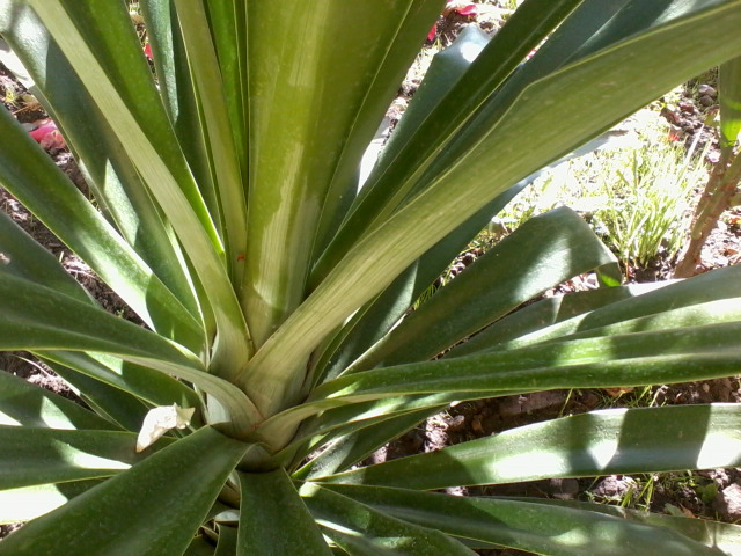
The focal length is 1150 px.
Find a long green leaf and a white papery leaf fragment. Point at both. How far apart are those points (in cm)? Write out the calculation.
Long green leaf: at (496, 286), depth: about 103.2 cm
White papery leaf fragment: at (162, 423), depth: about 85.7 cm
Gap in the image plane: about 28.7 cm
Depth gap = 103.2 - 85.7 = 17.5 cm
Distance = sqrt(gap in the image plane^2 + depth gap^2) = sqrt(28.7^2 + 17.5^2) = 33.6 cm
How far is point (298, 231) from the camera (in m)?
0.79
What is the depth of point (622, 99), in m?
0.66
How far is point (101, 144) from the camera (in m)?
0.98
